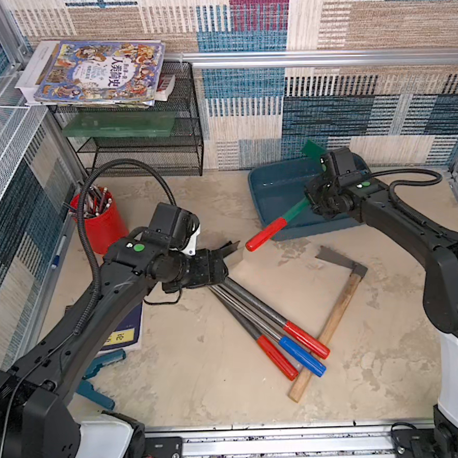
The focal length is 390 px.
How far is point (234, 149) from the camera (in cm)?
121.2
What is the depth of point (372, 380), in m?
0.845
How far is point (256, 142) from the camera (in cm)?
119.5
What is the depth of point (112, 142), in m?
1.167
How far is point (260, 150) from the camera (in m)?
1.217
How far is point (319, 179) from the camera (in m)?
0.896
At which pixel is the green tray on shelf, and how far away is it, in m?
(82, 123), 1.010 m
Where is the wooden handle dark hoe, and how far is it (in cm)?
(358, 271), 98.2 cm
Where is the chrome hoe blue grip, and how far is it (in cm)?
(302, 355), 82.1 cm
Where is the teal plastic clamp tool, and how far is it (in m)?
(88, 390), 0.819 m
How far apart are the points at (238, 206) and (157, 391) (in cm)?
52.5
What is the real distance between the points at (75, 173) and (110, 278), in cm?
81.4
